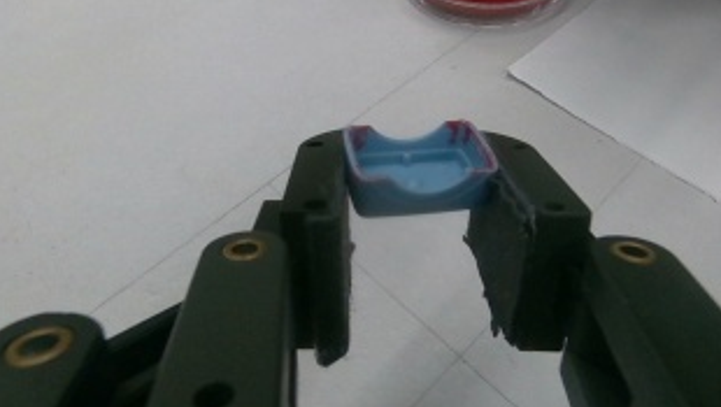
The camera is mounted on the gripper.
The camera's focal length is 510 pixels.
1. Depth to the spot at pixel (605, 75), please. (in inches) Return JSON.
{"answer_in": 8.0}
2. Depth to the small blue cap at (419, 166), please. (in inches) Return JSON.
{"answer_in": 4.3}
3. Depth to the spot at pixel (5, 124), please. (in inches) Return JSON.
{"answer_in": 8.3}
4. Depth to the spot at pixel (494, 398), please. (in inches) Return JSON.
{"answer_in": 5.3}
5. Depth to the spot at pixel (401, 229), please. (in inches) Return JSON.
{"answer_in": 6.6}
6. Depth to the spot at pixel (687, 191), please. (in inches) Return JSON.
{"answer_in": 6.7}
